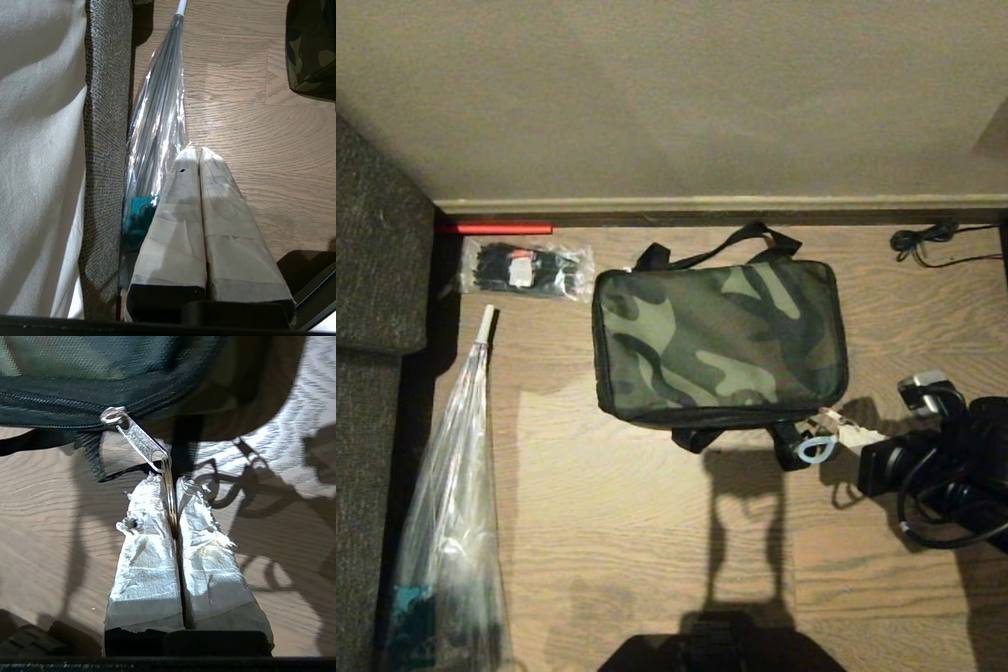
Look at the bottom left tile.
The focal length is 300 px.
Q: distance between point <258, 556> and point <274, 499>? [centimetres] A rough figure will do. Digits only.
6
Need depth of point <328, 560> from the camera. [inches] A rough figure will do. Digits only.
11
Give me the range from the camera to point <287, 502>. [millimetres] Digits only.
272
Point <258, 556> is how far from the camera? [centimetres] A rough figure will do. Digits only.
29
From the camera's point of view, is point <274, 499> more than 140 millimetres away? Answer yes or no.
yes
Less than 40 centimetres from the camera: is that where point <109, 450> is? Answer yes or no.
yes
